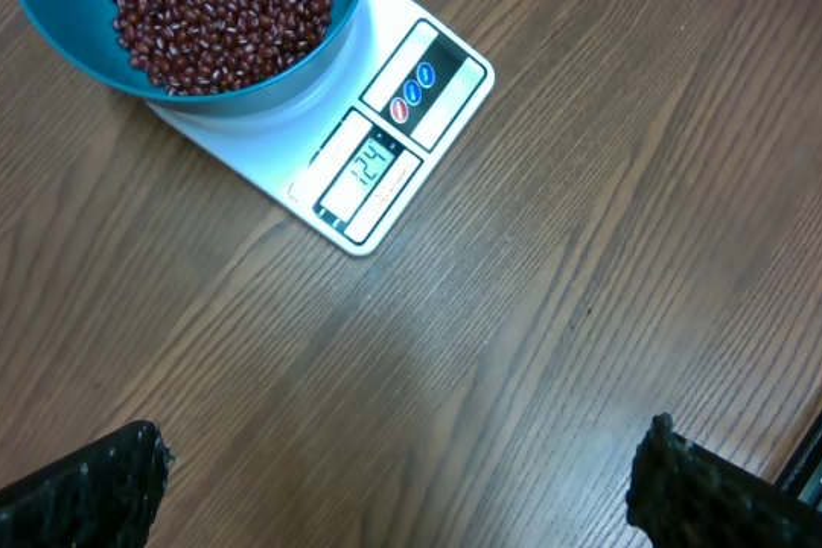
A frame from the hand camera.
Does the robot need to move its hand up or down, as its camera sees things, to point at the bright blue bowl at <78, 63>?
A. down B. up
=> B
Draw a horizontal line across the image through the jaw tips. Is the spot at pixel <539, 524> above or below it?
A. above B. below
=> B
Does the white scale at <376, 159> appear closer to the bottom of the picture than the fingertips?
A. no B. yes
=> A
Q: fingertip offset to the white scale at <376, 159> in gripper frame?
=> left: 1.9 centimeters, up: 0.2 centimeters, forward: 23.4 centimeters
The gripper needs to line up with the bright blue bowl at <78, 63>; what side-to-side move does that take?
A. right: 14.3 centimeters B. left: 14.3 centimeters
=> B
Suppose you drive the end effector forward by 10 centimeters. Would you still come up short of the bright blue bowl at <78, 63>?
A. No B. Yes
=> B
